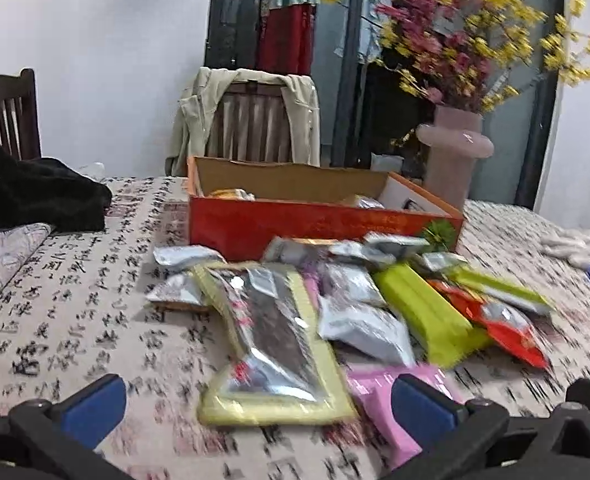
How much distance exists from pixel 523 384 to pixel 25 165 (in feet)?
2.145

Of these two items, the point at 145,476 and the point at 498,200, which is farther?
the point at 498,200

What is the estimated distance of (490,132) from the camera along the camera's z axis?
248.4 cm

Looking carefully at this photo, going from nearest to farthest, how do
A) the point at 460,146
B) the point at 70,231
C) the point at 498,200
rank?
the point at 70,231 → the point at 460,146 → the point at 498,200

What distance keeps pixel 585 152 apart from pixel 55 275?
321.7 cm

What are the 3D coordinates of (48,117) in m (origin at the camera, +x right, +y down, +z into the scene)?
(-1.102, -0.583, 1.600)

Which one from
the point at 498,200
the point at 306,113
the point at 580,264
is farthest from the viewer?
the point at 498,200

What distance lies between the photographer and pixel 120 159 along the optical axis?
185.7 cm

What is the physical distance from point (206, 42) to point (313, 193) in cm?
156.8

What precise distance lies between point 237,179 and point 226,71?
0.926 m

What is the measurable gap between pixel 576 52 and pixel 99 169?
312.1 cm

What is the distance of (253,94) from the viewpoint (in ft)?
4.788

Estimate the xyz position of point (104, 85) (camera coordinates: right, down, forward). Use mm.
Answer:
(-863, -735, 1702)

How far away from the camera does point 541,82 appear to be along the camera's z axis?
2383mm

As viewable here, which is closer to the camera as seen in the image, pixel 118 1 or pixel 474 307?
pixel 474 307

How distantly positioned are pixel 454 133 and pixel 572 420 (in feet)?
2.320

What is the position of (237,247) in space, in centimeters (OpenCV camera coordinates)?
(-6.0, 0.7, 43.4)

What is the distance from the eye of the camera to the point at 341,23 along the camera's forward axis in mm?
2166

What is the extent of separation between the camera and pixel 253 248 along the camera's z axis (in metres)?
0.439

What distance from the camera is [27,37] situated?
135.9cm

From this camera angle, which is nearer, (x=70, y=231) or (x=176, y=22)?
(x=70, y=231)

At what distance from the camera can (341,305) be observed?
339 millimetres

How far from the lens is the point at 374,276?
1.358ft
